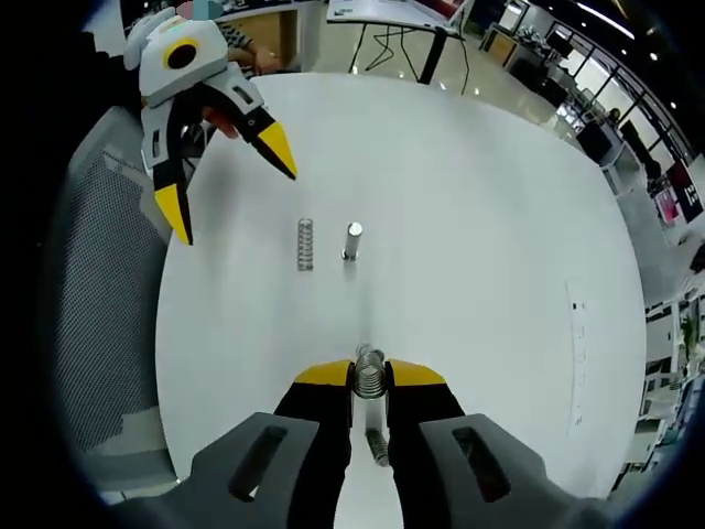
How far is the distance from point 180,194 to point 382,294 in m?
0.20

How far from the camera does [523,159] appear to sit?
357 millimetres

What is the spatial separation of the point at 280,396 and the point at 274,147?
21.5 centimetres

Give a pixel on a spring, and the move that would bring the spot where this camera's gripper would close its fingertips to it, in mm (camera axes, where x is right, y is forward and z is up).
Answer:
[370, 376], offset (0, -19, 3)

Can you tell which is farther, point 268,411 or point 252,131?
point 268,411

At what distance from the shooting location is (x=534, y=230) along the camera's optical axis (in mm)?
292

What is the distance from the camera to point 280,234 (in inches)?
9.29

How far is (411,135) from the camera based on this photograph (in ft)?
1.05

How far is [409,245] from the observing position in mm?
251

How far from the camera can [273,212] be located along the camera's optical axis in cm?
24.4

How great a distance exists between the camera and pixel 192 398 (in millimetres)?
160

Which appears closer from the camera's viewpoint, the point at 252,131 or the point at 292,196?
the point at 252,131

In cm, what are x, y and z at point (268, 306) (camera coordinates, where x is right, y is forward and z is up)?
(-9.0, 20.8, -4.5)

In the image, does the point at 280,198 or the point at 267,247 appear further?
the point at 280,198

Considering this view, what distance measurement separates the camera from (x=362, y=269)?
0.23 m

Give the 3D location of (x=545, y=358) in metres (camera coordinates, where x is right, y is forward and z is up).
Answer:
(0.251, 0.222, -0.135)

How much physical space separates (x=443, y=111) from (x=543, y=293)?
14.33 inches

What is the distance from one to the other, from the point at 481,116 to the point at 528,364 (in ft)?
1.56
